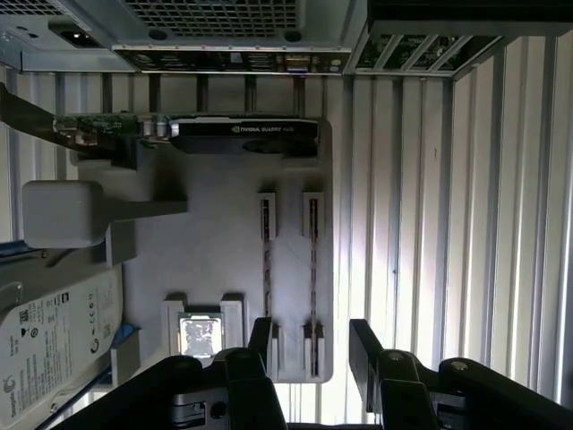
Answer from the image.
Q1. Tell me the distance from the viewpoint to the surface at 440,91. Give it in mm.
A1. 280 mm

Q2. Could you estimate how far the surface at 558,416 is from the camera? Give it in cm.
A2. 8.2 cm

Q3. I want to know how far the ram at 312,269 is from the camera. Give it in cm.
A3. 28.5 cm

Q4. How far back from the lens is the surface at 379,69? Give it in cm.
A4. 25.9 cm

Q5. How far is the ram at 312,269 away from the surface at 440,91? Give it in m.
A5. 0.174 m

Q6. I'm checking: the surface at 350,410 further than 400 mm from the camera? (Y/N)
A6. N

